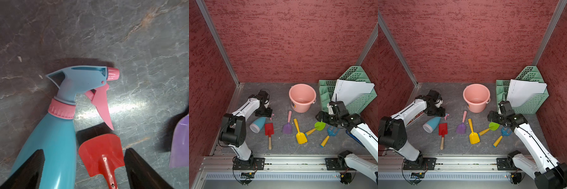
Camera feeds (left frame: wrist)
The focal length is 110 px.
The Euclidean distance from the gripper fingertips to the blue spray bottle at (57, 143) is 3.2 centimetres.
